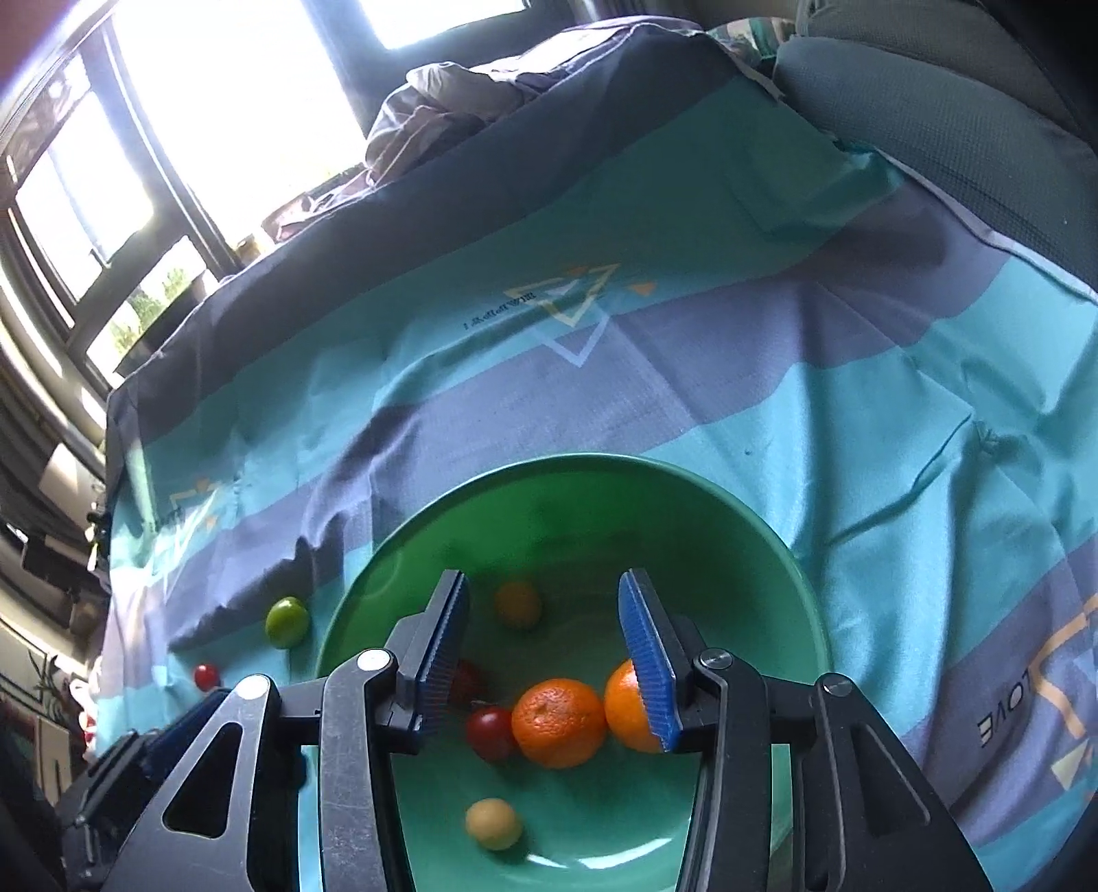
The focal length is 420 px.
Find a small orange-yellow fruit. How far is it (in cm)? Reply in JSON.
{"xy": [519, 604], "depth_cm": 21.6}
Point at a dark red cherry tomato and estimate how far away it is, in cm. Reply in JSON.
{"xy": [491, 733], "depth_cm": 17.0}
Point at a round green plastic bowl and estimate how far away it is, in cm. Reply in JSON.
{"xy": [742, 521], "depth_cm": 14.3}
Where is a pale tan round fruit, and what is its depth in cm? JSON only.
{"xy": [493, 824], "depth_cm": 13.5}
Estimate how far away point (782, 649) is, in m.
0.13
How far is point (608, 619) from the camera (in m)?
0.21
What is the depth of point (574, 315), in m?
0.40
